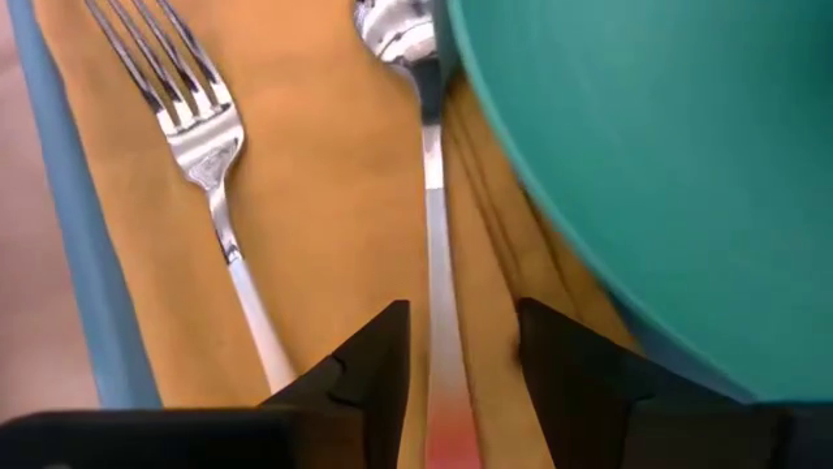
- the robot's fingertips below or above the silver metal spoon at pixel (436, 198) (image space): Below
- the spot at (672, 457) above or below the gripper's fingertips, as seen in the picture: Below
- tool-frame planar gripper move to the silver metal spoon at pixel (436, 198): Left 0.6 centimetres; up 2.7 centimetres
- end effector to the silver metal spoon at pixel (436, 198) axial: 1.4 centimetres
